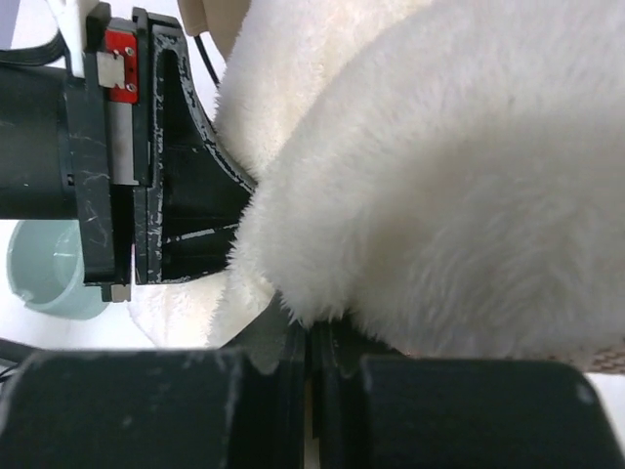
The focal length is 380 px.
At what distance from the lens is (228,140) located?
171mm

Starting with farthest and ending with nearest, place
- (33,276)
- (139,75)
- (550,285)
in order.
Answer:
(33,276)
(139,75)
(550,285)

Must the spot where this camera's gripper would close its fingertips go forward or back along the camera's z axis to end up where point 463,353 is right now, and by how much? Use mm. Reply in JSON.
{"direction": "back", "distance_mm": 66}

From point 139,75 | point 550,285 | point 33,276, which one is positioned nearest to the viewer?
point 550,285

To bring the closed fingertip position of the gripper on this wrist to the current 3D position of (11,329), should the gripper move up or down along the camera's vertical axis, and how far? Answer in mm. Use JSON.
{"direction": "down", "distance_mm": 112}

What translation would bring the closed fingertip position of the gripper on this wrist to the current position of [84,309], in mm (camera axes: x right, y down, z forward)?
(-285, 69, 322)

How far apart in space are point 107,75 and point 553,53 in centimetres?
11.6

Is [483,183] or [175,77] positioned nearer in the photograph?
[483,183]

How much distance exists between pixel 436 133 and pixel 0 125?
13.0 cm

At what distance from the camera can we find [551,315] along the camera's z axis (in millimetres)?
77

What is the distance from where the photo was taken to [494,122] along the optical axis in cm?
8.2

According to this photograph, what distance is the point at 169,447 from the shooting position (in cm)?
2.9

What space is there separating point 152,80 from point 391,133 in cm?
8.2

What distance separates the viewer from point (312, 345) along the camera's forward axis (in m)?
0.084

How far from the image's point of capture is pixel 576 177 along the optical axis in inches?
2.93

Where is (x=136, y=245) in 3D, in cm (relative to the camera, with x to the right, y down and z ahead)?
(-6.9, 0.2, 14.8)

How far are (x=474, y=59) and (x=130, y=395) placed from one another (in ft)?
0.302

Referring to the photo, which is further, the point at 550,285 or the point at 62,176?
the point at 62,176

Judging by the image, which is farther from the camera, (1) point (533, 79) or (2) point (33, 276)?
(2) point (33, 276)

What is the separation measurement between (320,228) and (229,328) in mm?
58

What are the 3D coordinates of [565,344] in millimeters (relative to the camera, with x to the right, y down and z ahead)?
(52, 22, 78)

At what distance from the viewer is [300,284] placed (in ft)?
0.303

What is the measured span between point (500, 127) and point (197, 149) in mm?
104

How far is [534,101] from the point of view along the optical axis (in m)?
0.079

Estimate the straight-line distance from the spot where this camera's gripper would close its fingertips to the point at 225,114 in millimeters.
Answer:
88

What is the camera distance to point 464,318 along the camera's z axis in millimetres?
82

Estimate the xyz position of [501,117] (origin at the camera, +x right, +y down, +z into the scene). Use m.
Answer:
(0.040, -0.026, 0.081)
